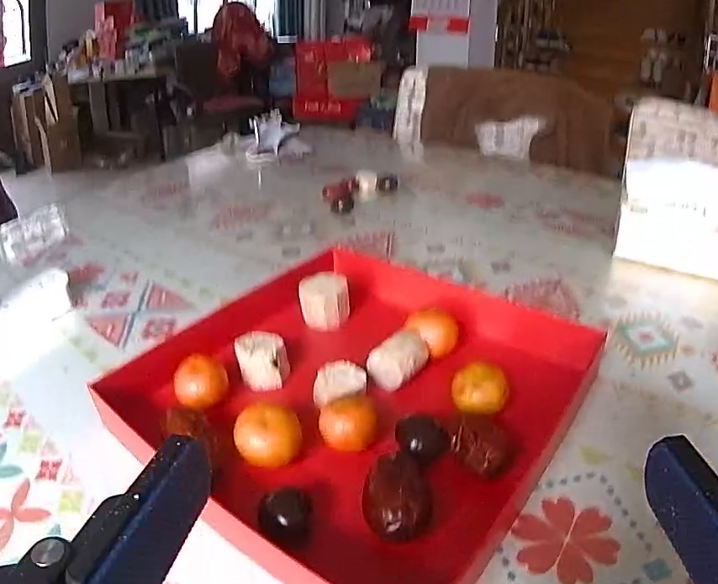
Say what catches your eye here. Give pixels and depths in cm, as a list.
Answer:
- red tray (451, 528): 22.9 cm

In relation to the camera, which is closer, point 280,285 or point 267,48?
point 280,285

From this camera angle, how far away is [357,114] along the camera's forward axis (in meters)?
2.820

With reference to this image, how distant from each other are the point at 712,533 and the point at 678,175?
1.612 feet

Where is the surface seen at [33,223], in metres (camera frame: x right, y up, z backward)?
(-0.480, 0.096, -0.643)

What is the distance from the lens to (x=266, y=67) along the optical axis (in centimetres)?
356.6

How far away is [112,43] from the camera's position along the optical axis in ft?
11.720

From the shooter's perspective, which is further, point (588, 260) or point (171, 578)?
point (588, 260)

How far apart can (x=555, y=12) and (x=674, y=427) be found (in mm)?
4372

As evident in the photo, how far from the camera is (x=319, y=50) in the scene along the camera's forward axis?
2.766 meters

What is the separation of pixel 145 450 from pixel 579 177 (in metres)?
0.710

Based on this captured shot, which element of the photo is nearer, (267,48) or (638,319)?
(638,319)

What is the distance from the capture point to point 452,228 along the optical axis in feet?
1.827

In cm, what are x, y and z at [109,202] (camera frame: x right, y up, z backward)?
(-37.2, 12.9, -69.5)

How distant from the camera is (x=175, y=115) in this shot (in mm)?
3459

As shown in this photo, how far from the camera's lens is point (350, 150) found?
0.879 m

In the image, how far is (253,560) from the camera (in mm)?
218

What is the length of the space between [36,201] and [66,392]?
354.9 cm
